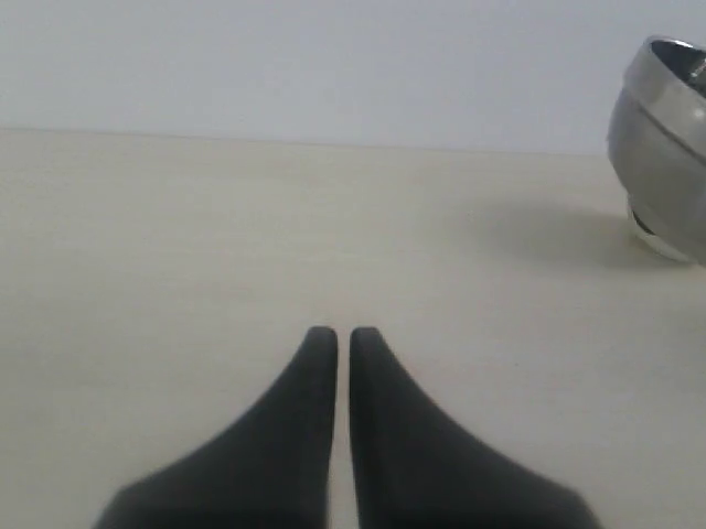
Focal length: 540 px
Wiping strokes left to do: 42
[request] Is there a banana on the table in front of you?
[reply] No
[request] Tell me the depth offset from the steel bowl seen at column 665, row 154 to the surface at column 174, row 254. [mm] Leave out the unit.
[reply] 118
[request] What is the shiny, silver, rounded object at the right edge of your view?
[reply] A metal bowl
[request] Less than 1000 millimeters from the camera: is that where the surface at column 597, row 214 is? Return a boolean.
[reply] True
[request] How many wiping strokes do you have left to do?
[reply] 42 strokes
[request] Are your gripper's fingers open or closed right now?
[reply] Nearly closed
